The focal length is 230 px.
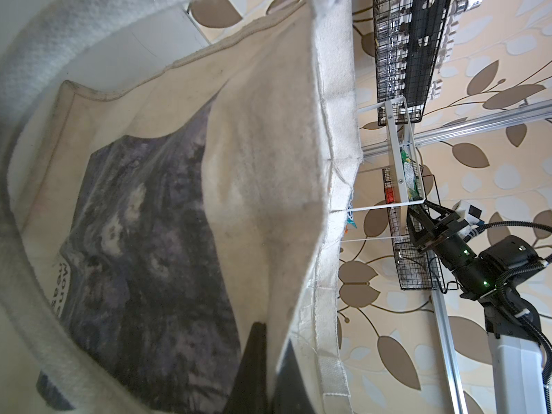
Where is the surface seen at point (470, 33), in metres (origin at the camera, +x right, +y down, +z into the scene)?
(0.437, -0.365, 0.526)

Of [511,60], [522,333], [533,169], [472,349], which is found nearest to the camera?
[522,333]

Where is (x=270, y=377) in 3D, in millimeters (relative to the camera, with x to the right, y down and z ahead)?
(-2, 47, 68)

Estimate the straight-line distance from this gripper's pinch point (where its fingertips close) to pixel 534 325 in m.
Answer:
0.56

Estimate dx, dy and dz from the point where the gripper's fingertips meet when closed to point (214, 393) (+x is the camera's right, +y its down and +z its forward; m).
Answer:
(-0.031, 0.043, 0.030)

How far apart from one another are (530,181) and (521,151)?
0.10 m

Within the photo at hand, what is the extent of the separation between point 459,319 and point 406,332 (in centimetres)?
15.0

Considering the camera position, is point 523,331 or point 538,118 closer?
point 523,331

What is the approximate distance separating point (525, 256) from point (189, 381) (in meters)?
0.61

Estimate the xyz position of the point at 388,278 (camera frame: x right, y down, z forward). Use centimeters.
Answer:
(38.6, 23.0, 80.0)

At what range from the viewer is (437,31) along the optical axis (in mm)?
355

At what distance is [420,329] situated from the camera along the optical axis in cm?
72.3

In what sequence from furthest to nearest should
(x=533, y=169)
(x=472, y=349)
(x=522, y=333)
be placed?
(x=533, y=169) → (x=472, y=349) → (x=522, y=333)

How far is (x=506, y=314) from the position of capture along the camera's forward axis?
417 millimetres

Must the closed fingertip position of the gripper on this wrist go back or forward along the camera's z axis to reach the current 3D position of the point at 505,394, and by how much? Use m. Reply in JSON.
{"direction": "forward", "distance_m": 0.303}

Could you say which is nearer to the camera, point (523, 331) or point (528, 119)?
point (523, 331)

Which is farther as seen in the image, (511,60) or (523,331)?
(511,60)

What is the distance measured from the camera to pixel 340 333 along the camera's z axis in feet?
2.71

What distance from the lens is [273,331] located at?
83mm

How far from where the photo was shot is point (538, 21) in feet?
1.65

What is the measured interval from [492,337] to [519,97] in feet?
2.23

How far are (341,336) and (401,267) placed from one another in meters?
0.32

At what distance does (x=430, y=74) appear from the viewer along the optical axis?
41.5cm

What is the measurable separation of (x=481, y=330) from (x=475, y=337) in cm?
2.6

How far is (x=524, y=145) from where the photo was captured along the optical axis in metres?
0.74

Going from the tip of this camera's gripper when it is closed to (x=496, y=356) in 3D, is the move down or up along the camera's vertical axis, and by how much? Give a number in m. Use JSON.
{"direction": "down", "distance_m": 0.199}

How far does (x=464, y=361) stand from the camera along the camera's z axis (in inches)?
25.92
